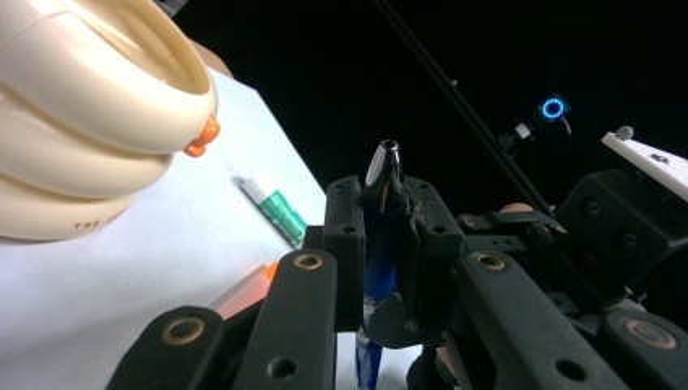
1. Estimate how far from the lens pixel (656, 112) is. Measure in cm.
96.2 centimetres.
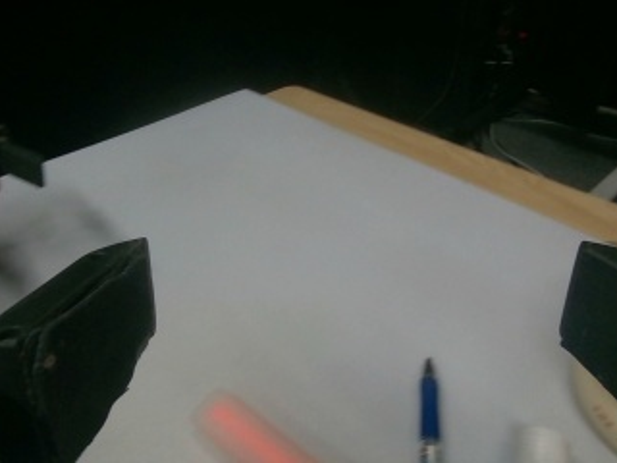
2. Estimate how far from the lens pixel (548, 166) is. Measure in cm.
157.7 centimetres.
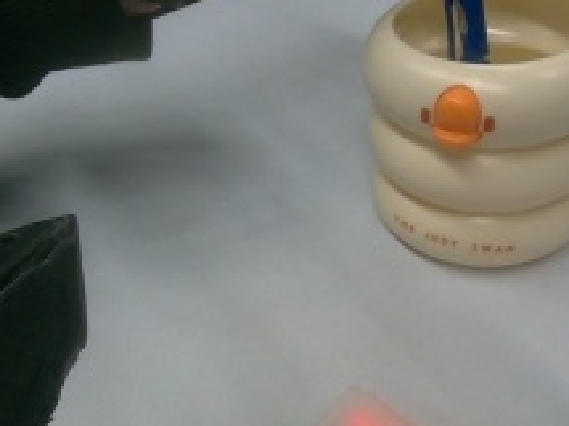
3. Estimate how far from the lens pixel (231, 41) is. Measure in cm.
47.7 centimetres.
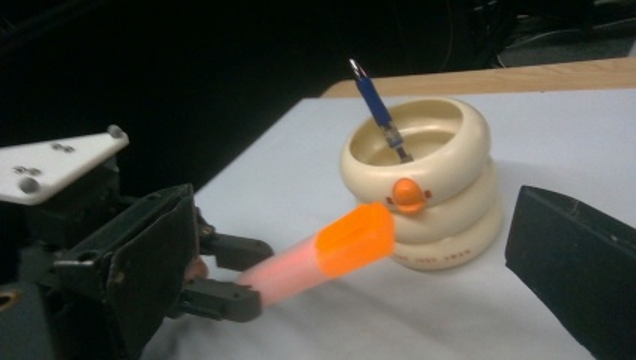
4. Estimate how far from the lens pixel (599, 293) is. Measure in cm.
6.5 centimetres.
